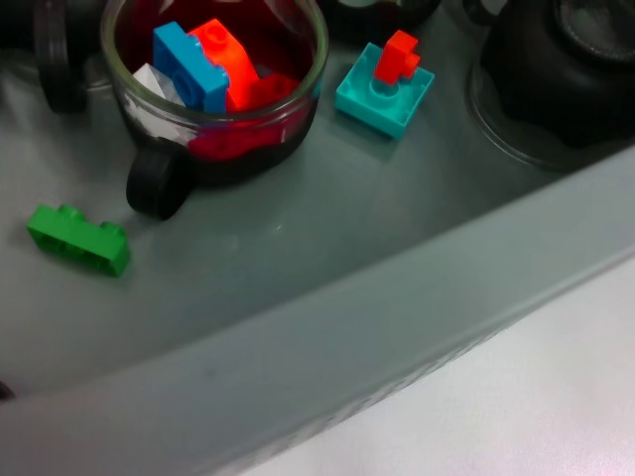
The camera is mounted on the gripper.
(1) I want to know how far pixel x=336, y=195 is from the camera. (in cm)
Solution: It's about 24 cm away.
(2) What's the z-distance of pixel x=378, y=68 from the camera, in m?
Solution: It's 0.24 m away.
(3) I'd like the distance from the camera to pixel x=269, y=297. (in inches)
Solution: It's 9 in away.
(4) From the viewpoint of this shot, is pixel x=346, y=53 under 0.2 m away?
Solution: no
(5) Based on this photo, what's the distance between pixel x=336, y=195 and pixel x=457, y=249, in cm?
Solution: Estimated: 18 cm.
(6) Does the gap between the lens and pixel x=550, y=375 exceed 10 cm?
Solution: yes
